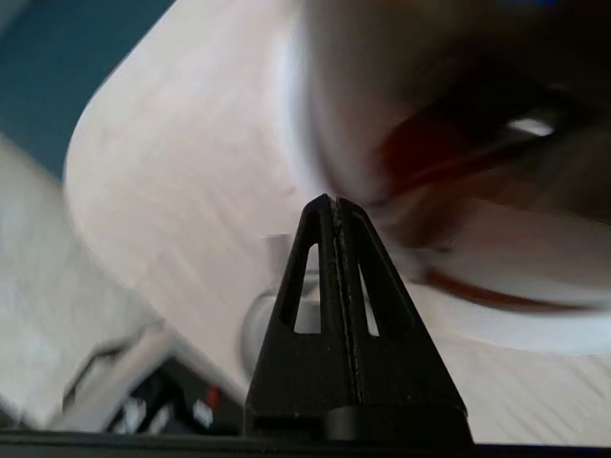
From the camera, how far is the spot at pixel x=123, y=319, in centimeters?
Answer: That's 127.5 cm.
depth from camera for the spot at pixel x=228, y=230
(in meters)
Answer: About 0.407 m.
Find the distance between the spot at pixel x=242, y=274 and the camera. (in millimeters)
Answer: I'd say 396 mm.
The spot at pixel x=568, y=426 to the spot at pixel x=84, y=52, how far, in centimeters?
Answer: Approximately 97.8 cm.
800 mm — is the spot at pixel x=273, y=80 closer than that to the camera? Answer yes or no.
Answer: Yes.
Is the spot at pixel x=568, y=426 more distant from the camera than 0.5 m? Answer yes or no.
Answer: No.
